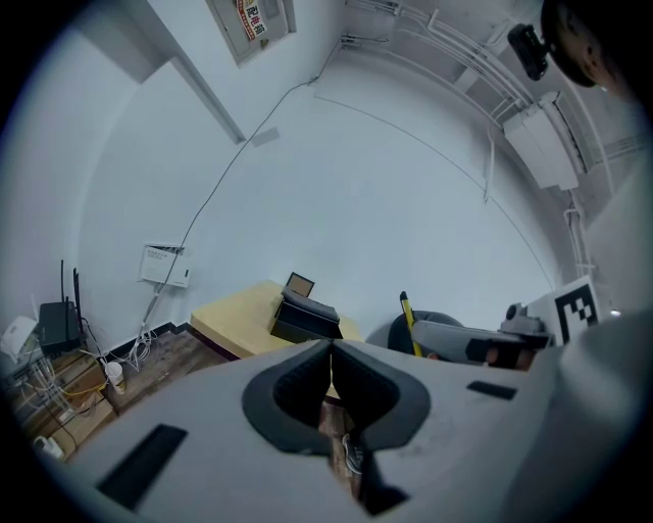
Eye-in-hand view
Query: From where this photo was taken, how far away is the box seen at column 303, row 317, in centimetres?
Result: About 55.7 centimetres.
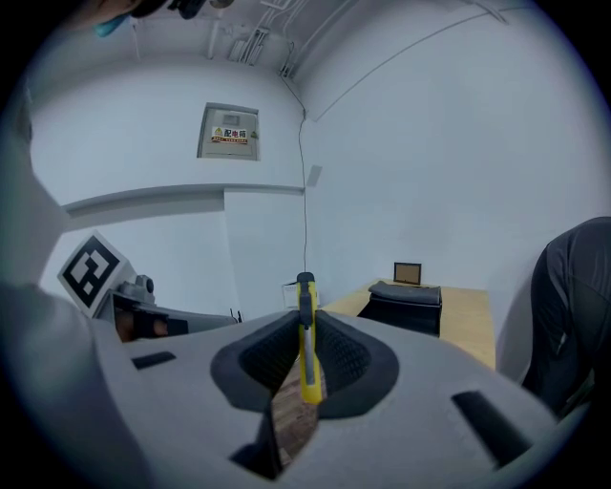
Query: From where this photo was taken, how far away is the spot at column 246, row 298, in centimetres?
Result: About 97.5 centimetres.
